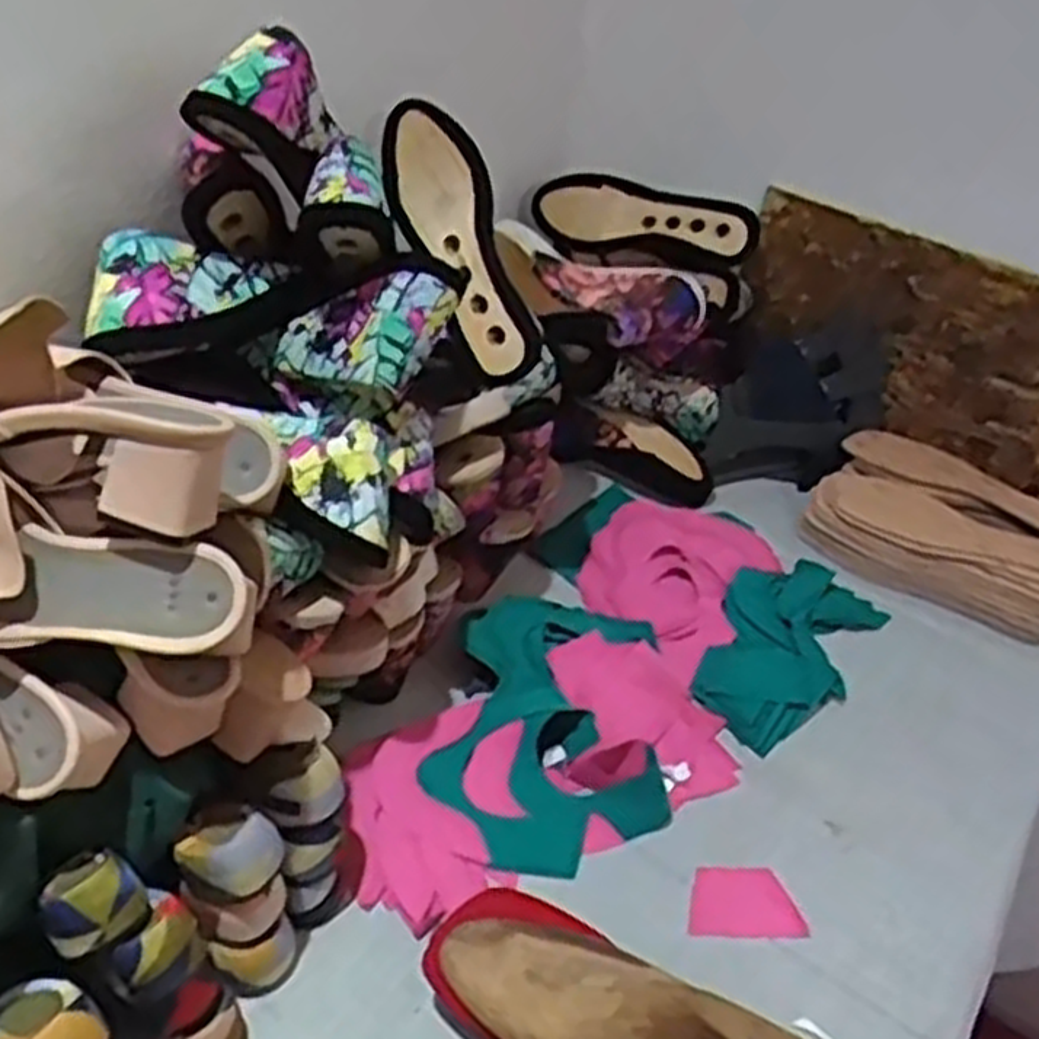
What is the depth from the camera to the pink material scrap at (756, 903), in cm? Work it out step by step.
Opposite edges: (687, 920), (807, 922)
Actual span parallel to the image plane ≈ 8.3 cm
Span in pixels = √((807 − 687)² + (922 − 920)²) = 120 px
Focal length ≈ 1090 px
Depth = focal length × actual span ÷ span in pixels = 1090 × 8.3 ÷ 120 = 75.4 cm
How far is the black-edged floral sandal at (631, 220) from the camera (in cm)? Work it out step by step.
Opposite edges: (531, 203), (758, 239)
Actual span parallel to the image plane ≈ 24.4 cm
Span in pixels = √((758 − 531)² + (239 − 203)²) = 230 px
Depth = focal length × actual span ÷ span in pixels = 1090 × 24.4 ÷ 230 = 115.6 cm
